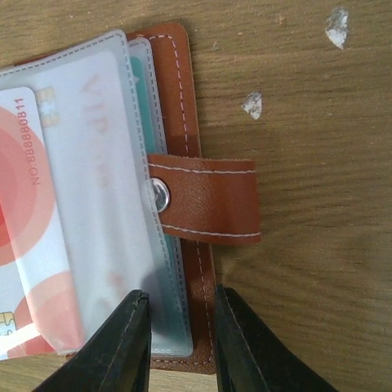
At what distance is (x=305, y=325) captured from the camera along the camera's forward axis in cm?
9.2

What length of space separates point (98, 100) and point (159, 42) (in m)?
0.02

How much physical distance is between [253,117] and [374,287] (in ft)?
0.18

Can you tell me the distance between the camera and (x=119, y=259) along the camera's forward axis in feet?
0.31

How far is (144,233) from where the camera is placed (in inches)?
3.51

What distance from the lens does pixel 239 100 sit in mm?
89

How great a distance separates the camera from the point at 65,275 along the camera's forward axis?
0.327ft

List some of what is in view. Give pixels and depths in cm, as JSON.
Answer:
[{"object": "sleeves", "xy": [102, 196], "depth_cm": 9.1}]

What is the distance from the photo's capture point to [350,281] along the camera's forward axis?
0.286 ft

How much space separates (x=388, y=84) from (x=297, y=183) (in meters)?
0.03

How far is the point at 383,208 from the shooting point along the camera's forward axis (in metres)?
0.08

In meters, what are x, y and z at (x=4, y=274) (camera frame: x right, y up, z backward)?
(-0.064, -0.026, -0.102)

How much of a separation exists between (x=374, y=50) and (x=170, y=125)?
54mm

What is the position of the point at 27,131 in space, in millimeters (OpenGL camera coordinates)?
(-51, 19, -94)

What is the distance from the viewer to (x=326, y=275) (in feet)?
0.29
